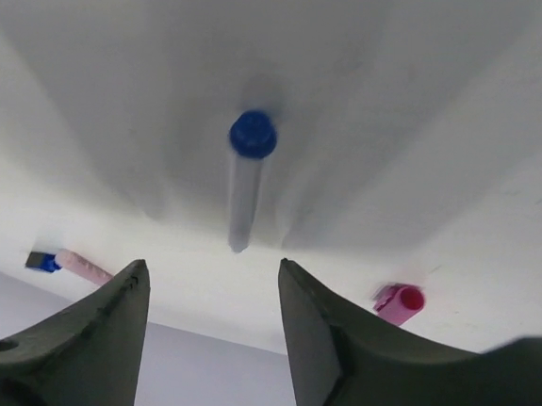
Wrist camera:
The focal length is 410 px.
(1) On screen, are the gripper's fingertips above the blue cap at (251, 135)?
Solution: no
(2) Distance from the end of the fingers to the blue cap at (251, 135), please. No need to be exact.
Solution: 0.08 m
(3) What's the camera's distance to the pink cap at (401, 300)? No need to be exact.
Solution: 0.16 m
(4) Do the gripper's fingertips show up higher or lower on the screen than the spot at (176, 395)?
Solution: higher
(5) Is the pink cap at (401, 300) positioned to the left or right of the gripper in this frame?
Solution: right
